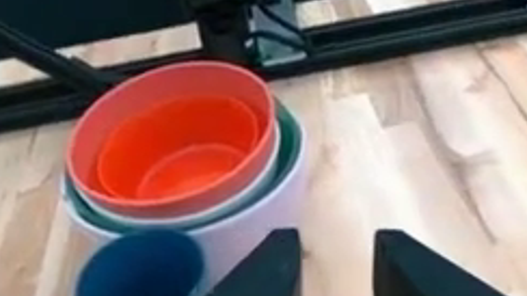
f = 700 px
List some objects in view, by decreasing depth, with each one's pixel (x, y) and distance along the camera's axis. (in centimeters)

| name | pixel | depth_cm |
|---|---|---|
| red bowl | [186, 145] | 56.4 |
| green bowl | [290, 132] | 51.3 |
| pink bowl | [225, 243] | 45.8 |

